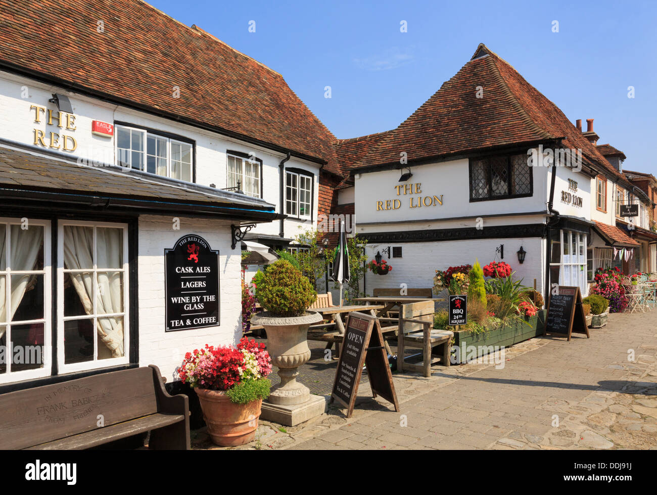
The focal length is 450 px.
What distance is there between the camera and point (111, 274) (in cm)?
507

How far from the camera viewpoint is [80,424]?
4082mm

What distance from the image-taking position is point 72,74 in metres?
10.1

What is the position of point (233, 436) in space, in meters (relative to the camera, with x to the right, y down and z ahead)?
(-1.03, 2.05, 4.93)

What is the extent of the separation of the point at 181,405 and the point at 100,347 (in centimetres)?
120

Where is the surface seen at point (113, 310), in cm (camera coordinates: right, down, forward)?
(-240, 70, 507)

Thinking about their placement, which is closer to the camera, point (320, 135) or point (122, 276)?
point (122, 276)

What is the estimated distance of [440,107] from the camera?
16.7 m

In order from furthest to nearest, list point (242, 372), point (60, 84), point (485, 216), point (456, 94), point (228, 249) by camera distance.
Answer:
point (456, 94) → point (485, 216) → point (60, 84) → point (228, 249) → point (242, 372)

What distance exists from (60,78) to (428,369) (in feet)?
31.0

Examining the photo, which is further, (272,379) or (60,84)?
(60,84)

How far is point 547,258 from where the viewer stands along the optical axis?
12.9 meters

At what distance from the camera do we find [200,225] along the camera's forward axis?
574cm

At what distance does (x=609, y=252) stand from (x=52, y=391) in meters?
22.6

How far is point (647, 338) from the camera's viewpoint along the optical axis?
11641 millimetres

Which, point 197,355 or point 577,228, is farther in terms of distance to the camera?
point 577,228

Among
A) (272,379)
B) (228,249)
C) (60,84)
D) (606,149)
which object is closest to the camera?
(228,249)

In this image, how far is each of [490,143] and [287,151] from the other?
261 inches

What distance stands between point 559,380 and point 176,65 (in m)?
13.5

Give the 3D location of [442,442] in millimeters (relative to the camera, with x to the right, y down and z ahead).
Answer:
(1262, 2150, 5000)

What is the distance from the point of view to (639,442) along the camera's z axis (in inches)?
196

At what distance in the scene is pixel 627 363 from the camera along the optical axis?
8.84 meters

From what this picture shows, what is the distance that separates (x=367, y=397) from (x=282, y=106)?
47.0ft
